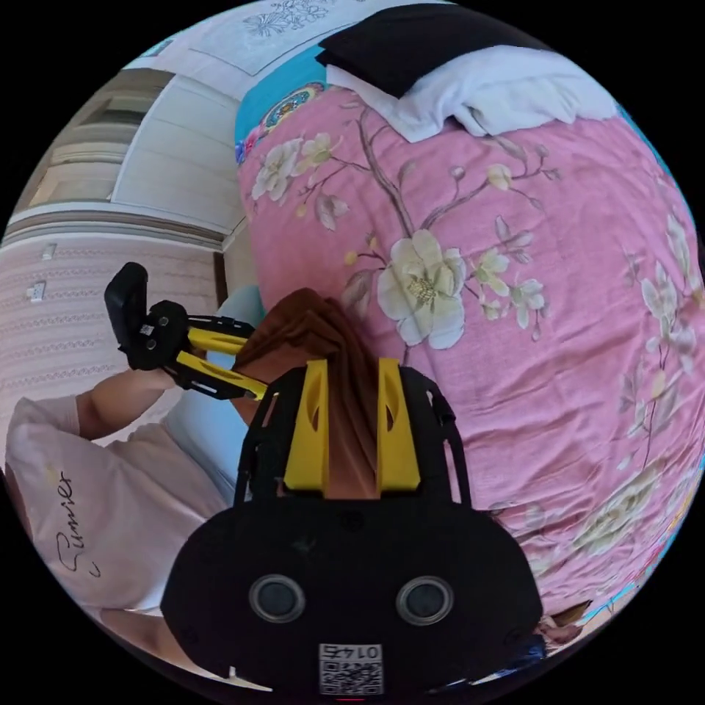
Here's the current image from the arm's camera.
Looking at the surface at <223, 203> and the surface at <526, 369>, the one further back is the surface at <223, 203>.
In this image, the depth of the surface at <346, 221> is roughly 6.7 inches.
The distance between the lens and the surface at <272, 469> is 2.4 inches.
From where the picture was taken, the surface at <474, 283> is about 5.0 inches away.
Between the surface at <218, 418> and the surface at <510, 488>, the lens is nearest to the surface at <510, 488>.
